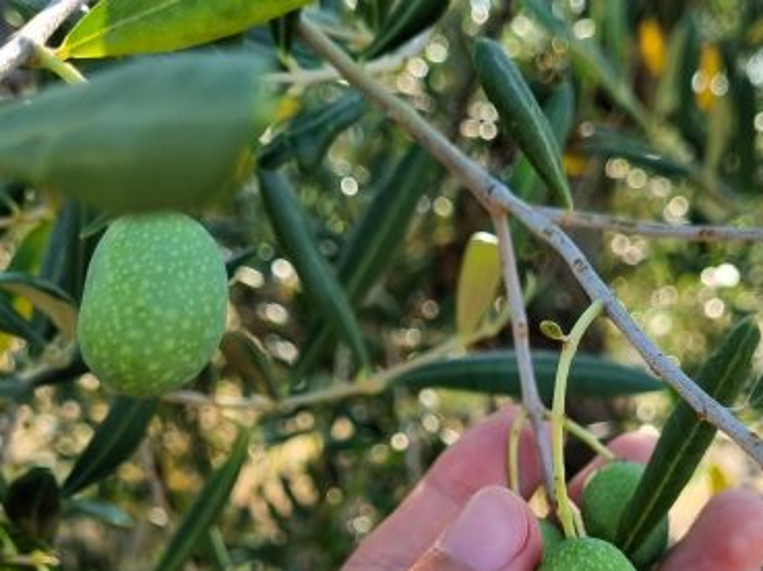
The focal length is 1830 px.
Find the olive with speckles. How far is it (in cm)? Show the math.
Position in the image: (151, 305)
Edge pixels: (131, 396), (172, 214)
Span in pixels = √((172 − 131)² + (396 − 214)²) = 187 px
Physical span ≈ 2.8 cm
Distance = focal length × physical span / span in pixels = 1830 × 2.8 / 187 = 27.4 cm
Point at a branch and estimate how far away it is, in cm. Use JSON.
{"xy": [569, 257], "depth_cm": 28.0}
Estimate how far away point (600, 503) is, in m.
0.333
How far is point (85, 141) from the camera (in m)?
0.193
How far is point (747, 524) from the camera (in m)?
0.410
